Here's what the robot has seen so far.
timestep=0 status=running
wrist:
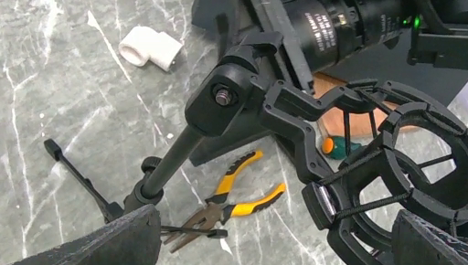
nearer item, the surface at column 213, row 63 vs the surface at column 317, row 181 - The surface at column 317, row 181
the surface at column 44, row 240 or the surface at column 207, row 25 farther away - The surface at column 207, row 25
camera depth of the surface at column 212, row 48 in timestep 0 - 21.9 inches
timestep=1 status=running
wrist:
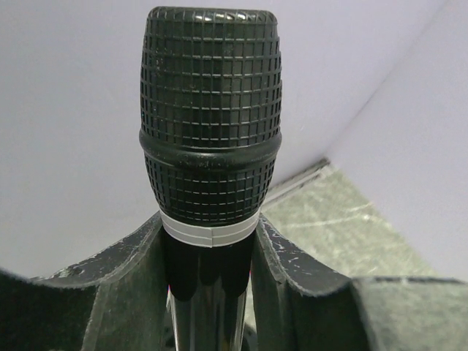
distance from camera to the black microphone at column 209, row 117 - 3.3 inches
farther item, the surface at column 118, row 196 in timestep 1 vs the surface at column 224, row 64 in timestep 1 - The surface at column 118, row 196 in timestep 1
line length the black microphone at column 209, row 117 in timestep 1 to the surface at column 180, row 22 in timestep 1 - 1.0 inches
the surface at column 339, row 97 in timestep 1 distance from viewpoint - 22.7 inches
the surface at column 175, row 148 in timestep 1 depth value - 3.5 inches
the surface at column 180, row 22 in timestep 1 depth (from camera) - 3.0 inches
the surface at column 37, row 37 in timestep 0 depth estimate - 18.3 inches
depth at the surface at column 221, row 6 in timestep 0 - 20.0 inches
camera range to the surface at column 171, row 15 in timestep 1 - 3.1 inches
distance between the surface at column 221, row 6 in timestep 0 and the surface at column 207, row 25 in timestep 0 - 1.2 inches
